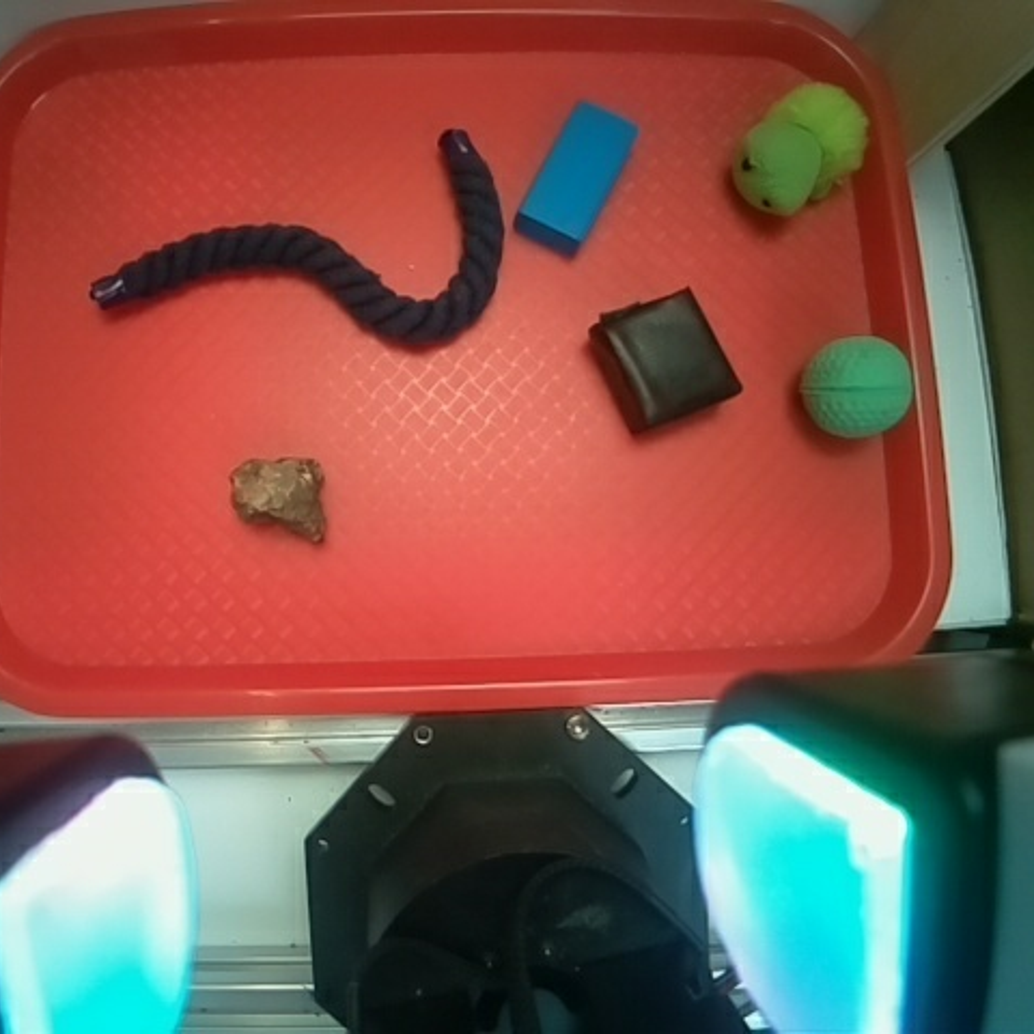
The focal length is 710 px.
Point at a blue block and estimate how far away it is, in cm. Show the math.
Pixel: (578, 177)
Edges: (545, 162), (608, 195)
Size in pixels = √((608 - 545)² + (195 - 162)²) = 71 px
Actual size ≈ 2.9 cm
Depth = focal length × actual size / size in pixels = 710 × 2.9 / 71 = 29.0 cm
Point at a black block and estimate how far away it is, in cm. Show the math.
Pixel: (666, 358)
Edges: (640, 304), (688, 415)
Size in pixels = √((688 - 640)² + (415 - 304)²) = 121 px
Actual size ≈ 4.6 cm
Depth = focal length × actual size / size in pixels = 710 × 4.6 / 121 = 27.0 cm
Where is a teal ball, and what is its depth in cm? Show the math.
Pixel: (856, 386)
Edges: (800, 387), (914, 387)
Size in pixels = 914 - 800 = 114 px
Actual size ≈ 4.2 cm
Depth = focal length × actual size / size in pixels = 710 × 4.2 / 114 = 26.2 cm
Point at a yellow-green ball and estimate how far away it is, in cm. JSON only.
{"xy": [800, 151], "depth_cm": 26.8}
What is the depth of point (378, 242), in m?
0.294
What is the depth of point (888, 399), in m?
0.261
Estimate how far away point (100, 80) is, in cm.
29.6
